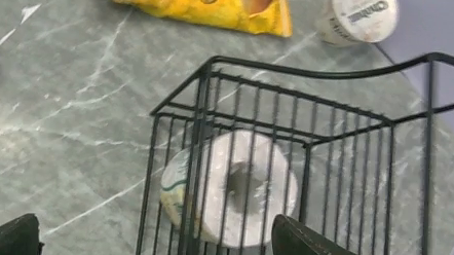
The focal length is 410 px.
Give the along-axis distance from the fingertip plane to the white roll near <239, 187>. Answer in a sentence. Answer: In the gripper's forward direction, the gap from the tips to the white roll near <239, 187> measures 5.2 inches.
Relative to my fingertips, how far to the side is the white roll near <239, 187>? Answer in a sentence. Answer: For the fingers to line up with the white roll near <239, 187>, the hand should shift 2.6 inches right.
